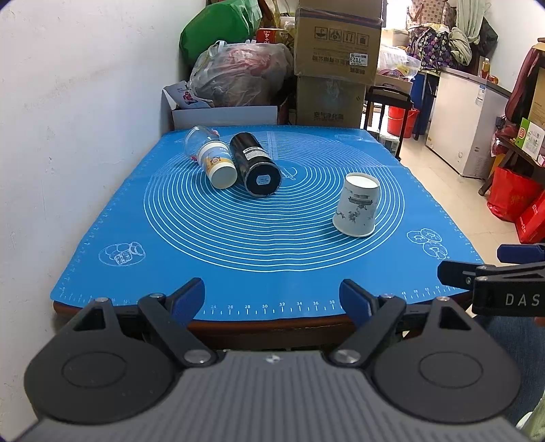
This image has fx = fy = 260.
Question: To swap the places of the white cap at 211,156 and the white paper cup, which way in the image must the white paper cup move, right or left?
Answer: left

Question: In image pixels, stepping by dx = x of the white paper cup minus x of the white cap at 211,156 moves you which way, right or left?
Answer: right

